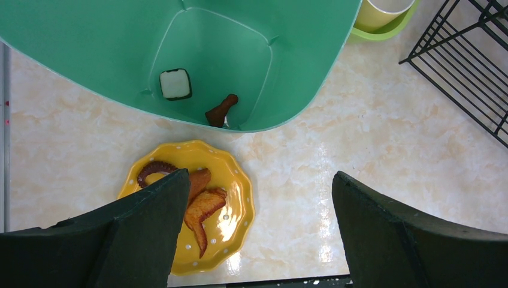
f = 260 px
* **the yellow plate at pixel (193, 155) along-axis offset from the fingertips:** 15.5 cm
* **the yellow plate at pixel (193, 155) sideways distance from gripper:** 9.8 cm left
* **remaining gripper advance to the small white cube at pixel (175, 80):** 24.0 cm
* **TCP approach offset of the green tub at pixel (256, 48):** 30.2 cm
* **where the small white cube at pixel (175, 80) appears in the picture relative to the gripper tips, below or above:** above
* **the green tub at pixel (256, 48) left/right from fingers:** 0.3 cm left
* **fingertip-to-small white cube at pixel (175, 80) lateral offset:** 12.4 cm left
